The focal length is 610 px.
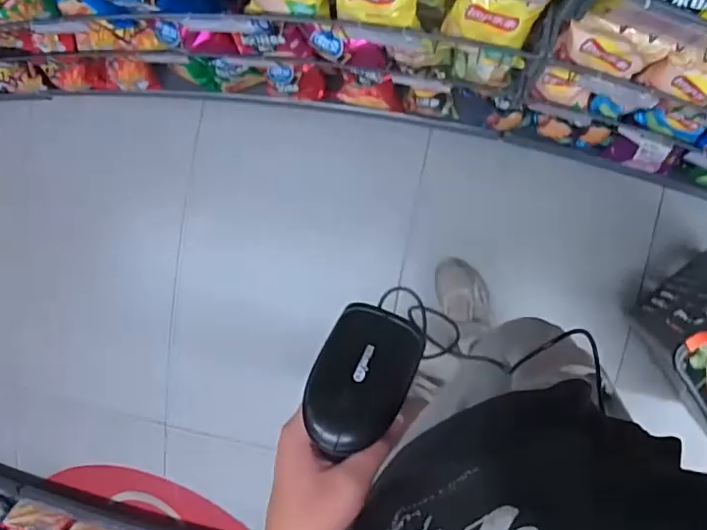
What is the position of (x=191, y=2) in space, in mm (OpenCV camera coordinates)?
(-225, -360, 745)

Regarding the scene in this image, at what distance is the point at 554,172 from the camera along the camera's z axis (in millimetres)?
1371

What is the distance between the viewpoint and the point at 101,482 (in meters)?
1.595

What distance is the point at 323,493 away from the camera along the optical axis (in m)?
0.395

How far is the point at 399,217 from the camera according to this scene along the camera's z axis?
4.767 ft

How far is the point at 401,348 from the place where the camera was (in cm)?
40.1

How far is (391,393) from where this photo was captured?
0.394 m

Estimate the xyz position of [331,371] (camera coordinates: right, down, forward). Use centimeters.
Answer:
(-1.4, 7.0, 39.5)

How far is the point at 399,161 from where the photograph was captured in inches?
57.35

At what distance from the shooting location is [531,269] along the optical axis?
1412 mm

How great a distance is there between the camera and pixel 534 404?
0.492 meters

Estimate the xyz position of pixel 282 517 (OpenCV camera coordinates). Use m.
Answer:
(-0.054, 0.177, 0.401)
